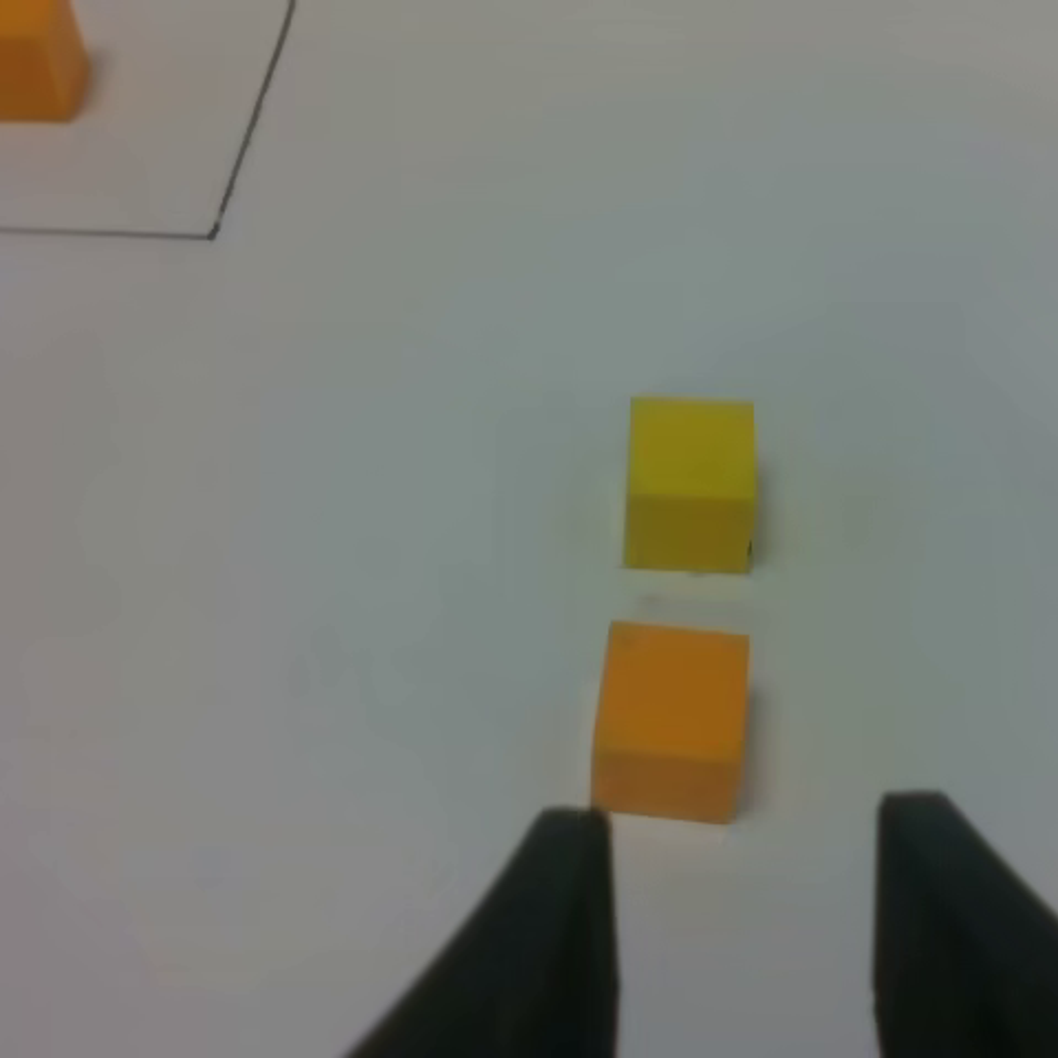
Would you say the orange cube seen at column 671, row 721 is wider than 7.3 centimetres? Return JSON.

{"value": false}

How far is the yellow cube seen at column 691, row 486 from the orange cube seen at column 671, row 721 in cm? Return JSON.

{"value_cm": 8}

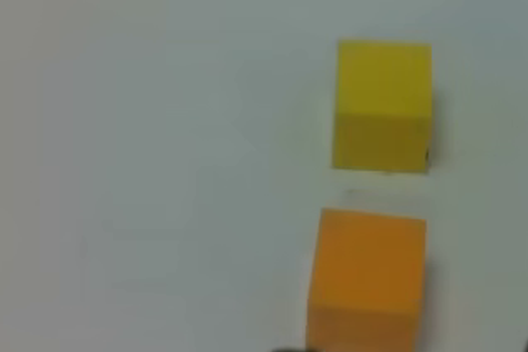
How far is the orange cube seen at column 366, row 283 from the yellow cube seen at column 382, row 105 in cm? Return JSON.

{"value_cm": 8}

